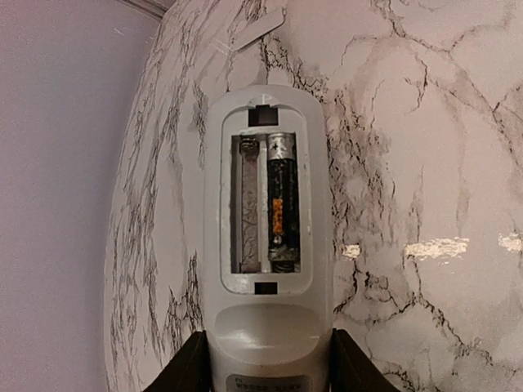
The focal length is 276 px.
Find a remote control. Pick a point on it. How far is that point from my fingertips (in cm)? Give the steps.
Where the fingertips would meet: pixel (269, 345), depth ≈ 9.3 cm
Remote control: pixel (269, 323), depth ≈ 7.8 cm
Ahead = object depth - fingertip depth = 7.8 - 9.3 = -1.5 cm
Right of the fingertips ≈ 0.0 cm
Down from the fingertips ≈ -1.6 cm
Total distance = sqrt(ahead^2 + right^2 + down^2) = sqrt((-1.5)^2 + 0.0^2 + (-1.6)^2) = 2.2 cm
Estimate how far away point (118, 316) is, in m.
0.354
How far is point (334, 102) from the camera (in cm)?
15.3
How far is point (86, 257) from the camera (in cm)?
43.7
